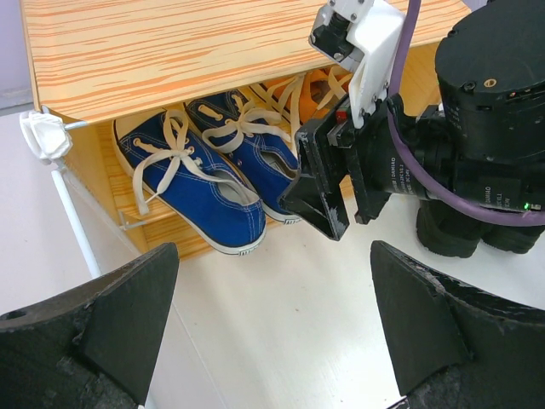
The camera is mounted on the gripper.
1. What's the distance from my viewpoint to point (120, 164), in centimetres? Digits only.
39.2
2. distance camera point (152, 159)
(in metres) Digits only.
0.344
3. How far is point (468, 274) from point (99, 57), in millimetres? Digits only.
576
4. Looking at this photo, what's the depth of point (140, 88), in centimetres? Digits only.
23.9
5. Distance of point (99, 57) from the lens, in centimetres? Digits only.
25.1
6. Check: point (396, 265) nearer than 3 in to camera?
No
